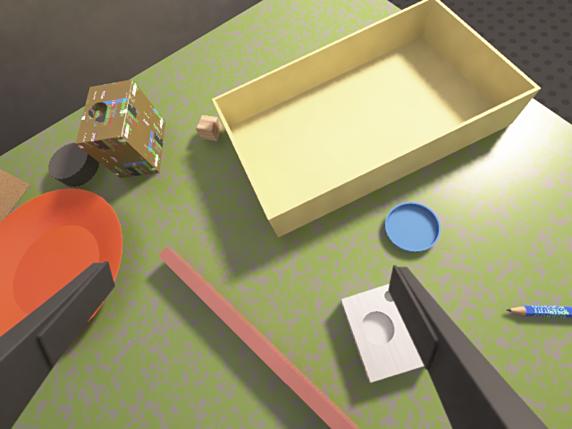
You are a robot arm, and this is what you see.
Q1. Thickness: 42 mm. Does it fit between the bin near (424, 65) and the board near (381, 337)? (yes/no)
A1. yes

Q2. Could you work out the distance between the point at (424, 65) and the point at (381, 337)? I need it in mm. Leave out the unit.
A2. 323

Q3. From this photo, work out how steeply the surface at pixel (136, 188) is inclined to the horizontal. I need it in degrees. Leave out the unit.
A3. 0

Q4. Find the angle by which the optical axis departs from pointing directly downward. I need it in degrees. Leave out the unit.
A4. 24

